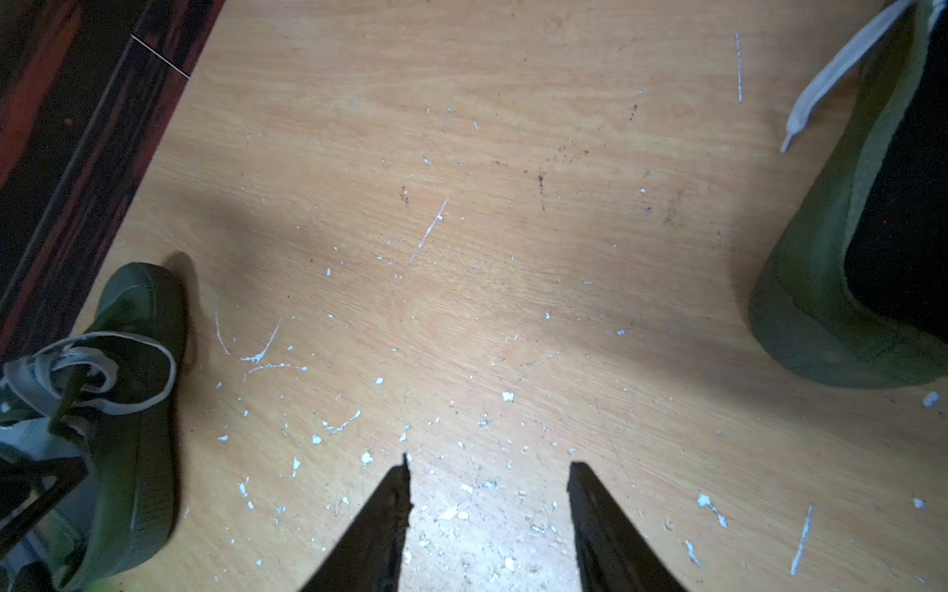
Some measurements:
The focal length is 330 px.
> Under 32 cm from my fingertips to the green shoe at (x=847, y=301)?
yes
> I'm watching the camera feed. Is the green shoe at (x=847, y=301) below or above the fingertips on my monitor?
above
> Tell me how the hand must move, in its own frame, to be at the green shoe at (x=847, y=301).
right by 14.9 cm; up by 2.5 cm; forward by 5.7 cm
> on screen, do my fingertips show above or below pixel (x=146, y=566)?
above
